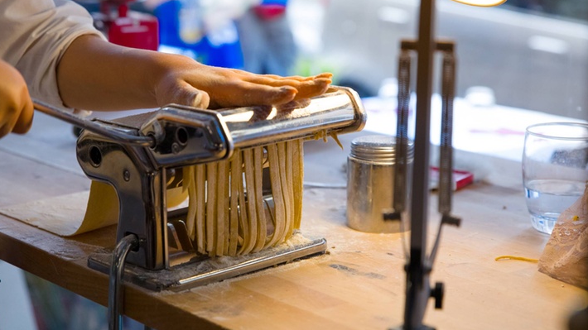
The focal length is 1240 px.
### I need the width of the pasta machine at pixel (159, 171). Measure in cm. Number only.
18

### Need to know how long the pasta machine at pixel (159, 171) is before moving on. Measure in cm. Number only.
28

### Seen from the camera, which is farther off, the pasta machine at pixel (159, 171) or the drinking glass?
drinking glass

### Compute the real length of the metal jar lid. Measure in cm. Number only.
6

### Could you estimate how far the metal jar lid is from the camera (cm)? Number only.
128

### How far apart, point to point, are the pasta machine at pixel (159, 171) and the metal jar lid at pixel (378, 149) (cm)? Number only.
27

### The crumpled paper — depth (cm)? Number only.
116

